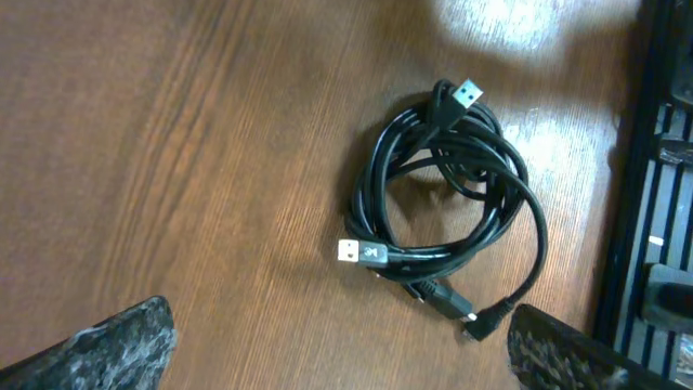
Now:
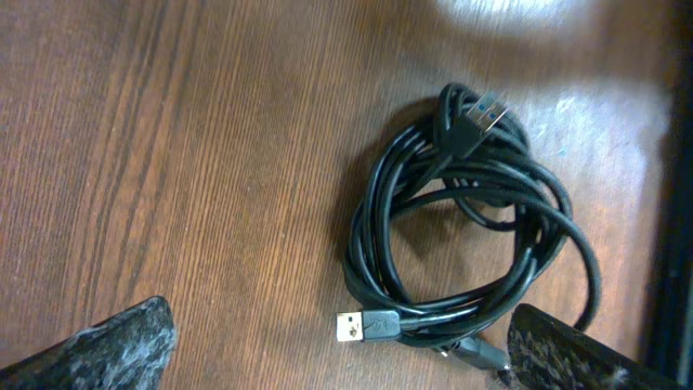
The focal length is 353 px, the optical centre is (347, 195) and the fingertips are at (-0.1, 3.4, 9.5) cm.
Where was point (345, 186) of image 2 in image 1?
[352, 154]
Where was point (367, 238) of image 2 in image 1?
[367, 192]
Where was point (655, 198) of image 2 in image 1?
[605, 198]
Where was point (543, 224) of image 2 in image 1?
[506, 192]
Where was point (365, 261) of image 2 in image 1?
[363, 210]
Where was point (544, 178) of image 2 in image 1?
[509, 152]
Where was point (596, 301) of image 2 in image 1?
[543, 257]
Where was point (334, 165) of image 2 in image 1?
[345, 135]
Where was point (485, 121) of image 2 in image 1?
[466, 100]
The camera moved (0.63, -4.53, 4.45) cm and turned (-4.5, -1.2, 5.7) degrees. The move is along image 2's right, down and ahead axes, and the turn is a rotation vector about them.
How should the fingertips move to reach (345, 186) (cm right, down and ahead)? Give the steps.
Match in image 1: (352, 154)
Lens distortion: small
With the camera's turn undone = (352, 154) rotated by (4.5, 1.2, -5.7) degrees = (354, 125)
Disparity in y = 125 - 186 = -61 px
Pixels from centre = 125 - 195 = -70 px
Depth = (focal length * move down - pixels from centre * move ahead) / disparity = (353 * (-4.53) - (-70) * 4.45) / (-61) = (-1599.09 - (-311.5)) / (-61) = -1287.59 / (-61) = 21.1 cm
Right of the camera = (x - centre x) * depth / focal length = (345 - 347) * 21.1 / 353 = -0.1 cm
Down from the camera = (y - centre y) * depth / focal length = (186 - 195) * 21.1 / 353 = -0.5 cm
Offset = (right, down, depth) - fingertips = (-0.1, -0.5, 21.1) - (-0.1, 3.4, 9.5) = (0.0, -3.9, 11.6) cm
Between the fingers? no
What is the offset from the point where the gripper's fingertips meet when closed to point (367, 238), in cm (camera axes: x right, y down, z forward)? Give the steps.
Match in image 1: (367, 192)
Lens distortion: small
With the camera's turn undone = (367, 192) rotated by (4.5, 1.2, -5.7) degrees = (373, 162)
Disparity in y = 162 - 238 = -76 px
Pixels from centre = 162 - 195 = -33 px
Depth = (focal length * move down - pixels from centre * move ahead) / disparity = (353 * (-4.53) - (-33) * 4.45) / (-76) = (-1599.09 - (-146.85)) / (-76) = -1452.24 / (-76) = 19.1 cm
Right of the camera = (x - centre x) * depth / focal length = (367 - 347) * 19.1 / 353 = 1.1 cm
Down from the camera = (y - centre y) * depth / focal length = (238 - 195) * 19.1 / 353 = 2.3 cm
Offset = (right, down, depth) - fingertips = (1.1, 2.3, 19.1) - (-0.1, 3.4, 9.5) = (1.2, -1.1, 9.6) cm
Between the fingers? no
